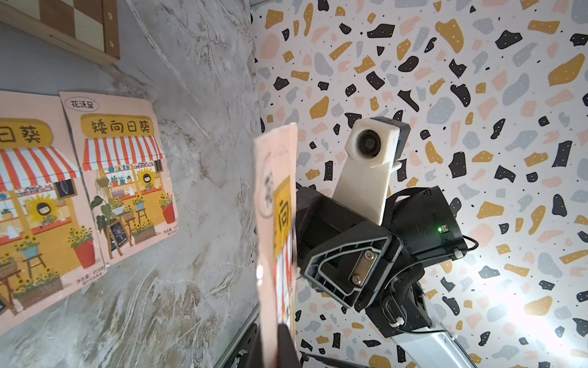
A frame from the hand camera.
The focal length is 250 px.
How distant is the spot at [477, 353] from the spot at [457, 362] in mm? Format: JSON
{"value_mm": 511}

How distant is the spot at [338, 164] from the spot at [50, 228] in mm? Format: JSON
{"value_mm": 602}

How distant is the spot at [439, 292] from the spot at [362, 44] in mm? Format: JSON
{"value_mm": 637}

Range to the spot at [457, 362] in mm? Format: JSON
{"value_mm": 309}

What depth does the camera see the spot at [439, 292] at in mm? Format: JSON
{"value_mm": 679}

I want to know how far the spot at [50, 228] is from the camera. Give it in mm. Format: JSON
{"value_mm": 204}

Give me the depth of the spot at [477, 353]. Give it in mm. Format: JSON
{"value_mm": 671}

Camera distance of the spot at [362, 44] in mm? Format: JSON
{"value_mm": 645}

